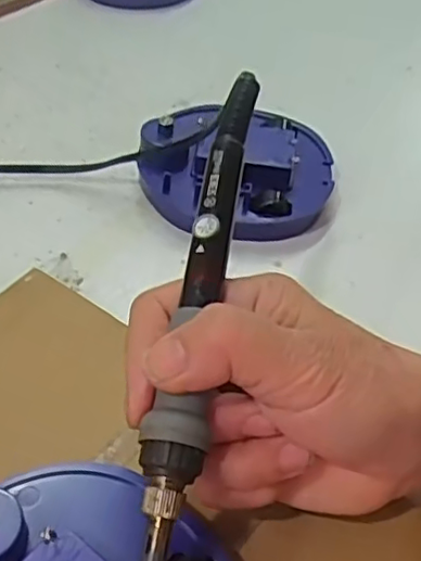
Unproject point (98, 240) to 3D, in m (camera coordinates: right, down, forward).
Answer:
(-0.060, -0.021, 0.356)

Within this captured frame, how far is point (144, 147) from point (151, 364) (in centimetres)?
21.3

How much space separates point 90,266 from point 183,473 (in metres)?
0.17

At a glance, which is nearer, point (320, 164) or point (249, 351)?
point (249, 351)

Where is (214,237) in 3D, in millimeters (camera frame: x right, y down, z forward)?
(1, -14, 225)

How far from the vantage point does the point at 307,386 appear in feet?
0.64

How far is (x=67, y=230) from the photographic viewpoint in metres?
0.36

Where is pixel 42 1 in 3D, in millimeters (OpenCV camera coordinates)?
(-130, -213, 538)

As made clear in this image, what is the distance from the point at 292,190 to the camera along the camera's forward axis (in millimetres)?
376

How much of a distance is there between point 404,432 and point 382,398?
0.01 meters

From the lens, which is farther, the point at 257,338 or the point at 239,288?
the point at 239,288

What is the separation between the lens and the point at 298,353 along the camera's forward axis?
0.652ft

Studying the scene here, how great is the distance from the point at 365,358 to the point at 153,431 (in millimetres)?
70

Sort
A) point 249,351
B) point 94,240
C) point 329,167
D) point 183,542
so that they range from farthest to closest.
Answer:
point 329,167
point 94,240
point 183,542
point 249,351

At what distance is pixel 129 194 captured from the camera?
0.39 m

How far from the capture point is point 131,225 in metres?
0.37

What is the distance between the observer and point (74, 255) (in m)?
0.35

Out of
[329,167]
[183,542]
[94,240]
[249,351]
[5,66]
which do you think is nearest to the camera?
[249,351]

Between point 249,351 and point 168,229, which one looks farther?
point 168,229

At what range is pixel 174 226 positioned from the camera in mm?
369

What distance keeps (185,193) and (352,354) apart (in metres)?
0.18

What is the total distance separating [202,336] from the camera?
191mm

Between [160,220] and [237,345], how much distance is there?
19.4cm
